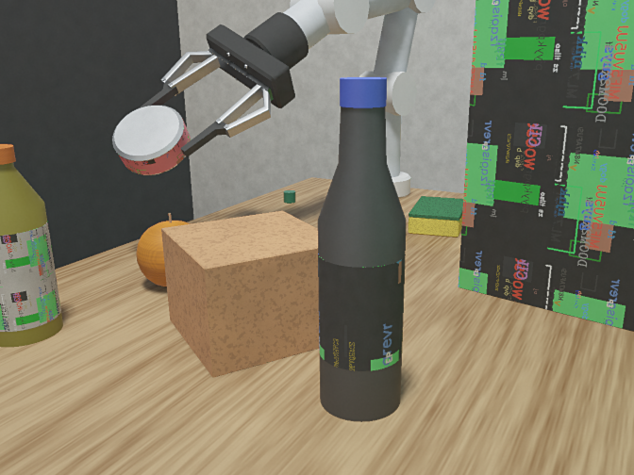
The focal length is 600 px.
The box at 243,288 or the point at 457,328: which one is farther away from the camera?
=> Of the pair the box at 243,288 and the point at 457,328, the one farther out is the point at 457,328.
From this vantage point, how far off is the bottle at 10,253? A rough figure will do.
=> In camera coordinates, the bottle at 10,253 has a depth of 511 mm.
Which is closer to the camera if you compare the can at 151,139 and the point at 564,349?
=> Comparing the can at 151,139 and the point at 564,349, the smaller distance from the camera belongs to the point at 564,349.
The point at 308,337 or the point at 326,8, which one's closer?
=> From the camera's viewpoint, the closer of the point at 326,8 and the point at 308,337 is the point at 308,337.
